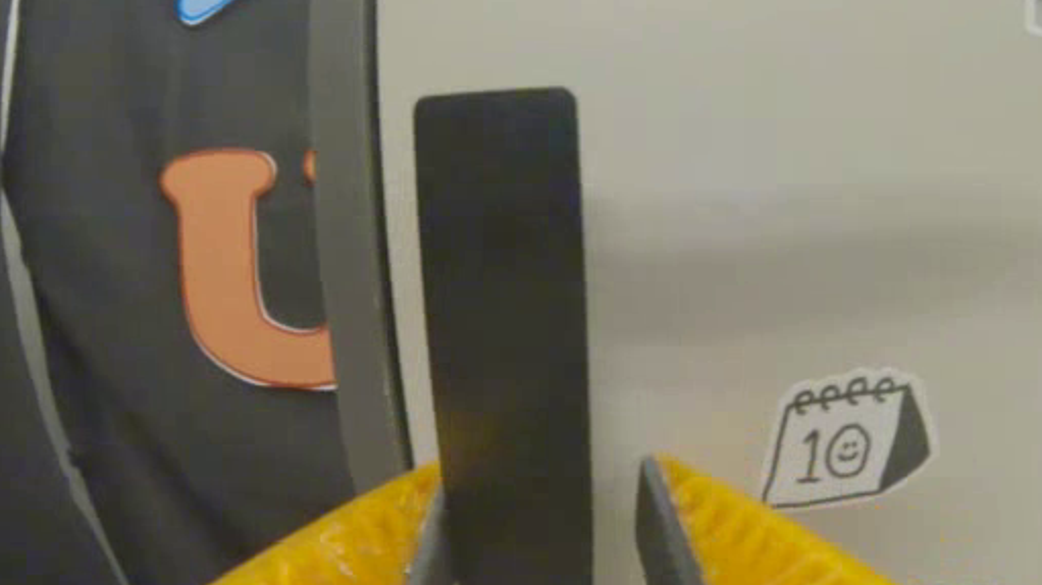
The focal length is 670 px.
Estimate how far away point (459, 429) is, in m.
0.121
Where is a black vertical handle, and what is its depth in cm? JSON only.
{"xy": [502, 323], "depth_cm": 11.8}
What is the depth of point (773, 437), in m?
0.144
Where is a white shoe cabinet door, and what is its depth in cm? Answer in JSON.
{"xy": [883, 139], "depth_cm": 13.4}
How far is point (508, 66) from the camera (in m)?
0.152
